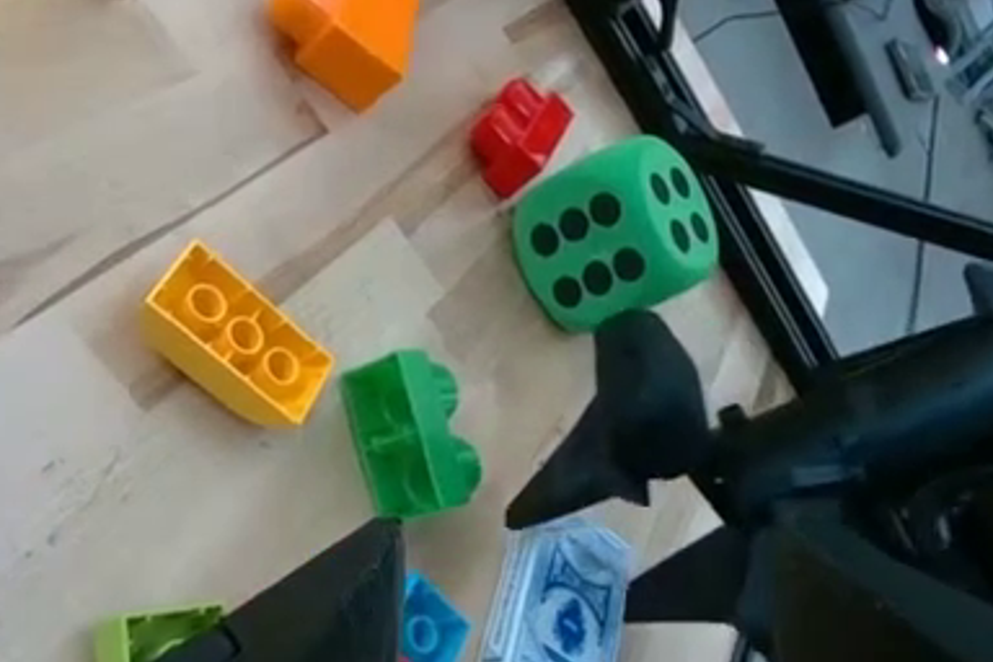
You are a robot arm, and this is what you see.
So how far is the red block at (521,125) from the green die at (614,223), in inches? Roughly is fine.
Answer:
Around 3 inches.
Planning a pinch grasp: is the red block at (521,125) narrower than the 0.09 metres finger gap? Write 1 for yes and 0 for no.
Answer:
1
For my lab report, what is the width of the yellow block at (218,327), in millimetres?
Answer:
Around 36 millimetres.
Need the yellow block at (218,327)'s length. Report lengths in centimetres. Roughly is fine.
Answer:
Around 6 centimetres.
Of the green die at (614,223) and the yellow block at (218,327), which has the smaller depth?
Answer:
The yellow block.
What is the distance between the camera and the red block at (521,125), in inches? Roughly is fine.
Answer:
Around 17 inches.
